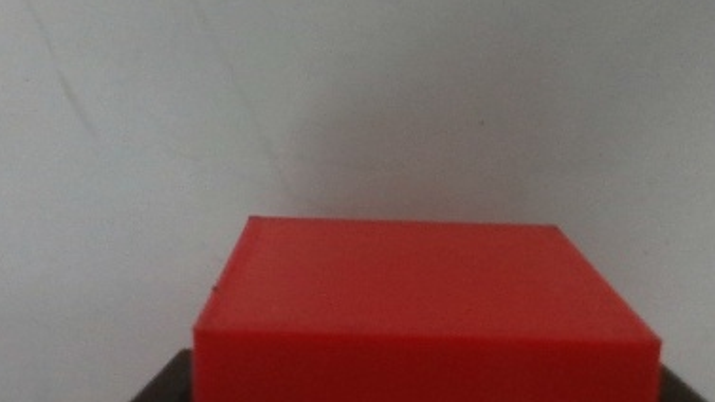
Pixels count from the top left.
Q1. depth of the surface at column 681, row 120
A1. 6.1 inches.

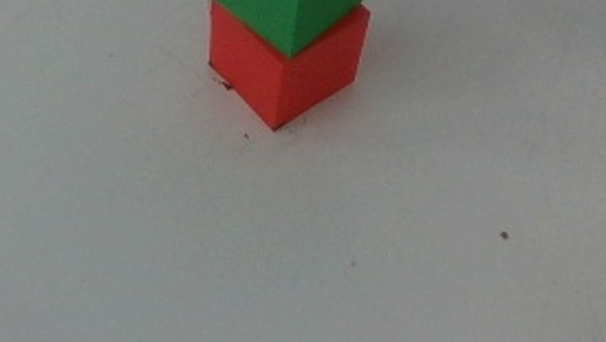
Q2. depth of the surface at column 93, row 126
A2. 17.9 inches.

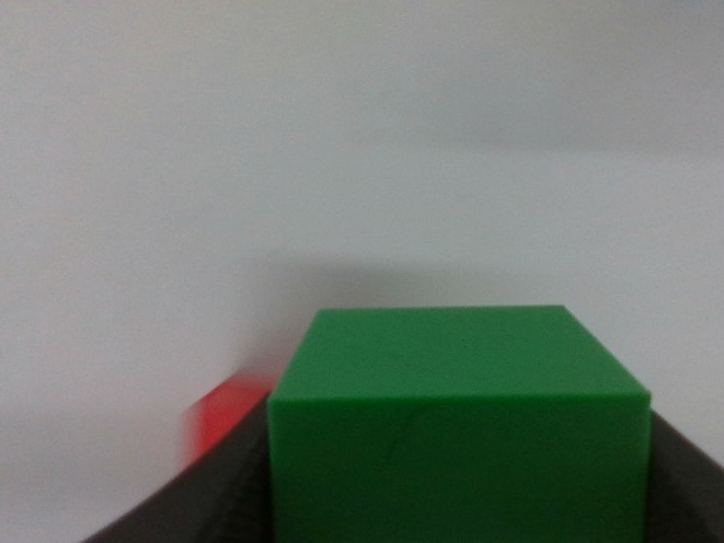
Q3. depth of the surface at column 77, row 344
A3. 9.8 inches.

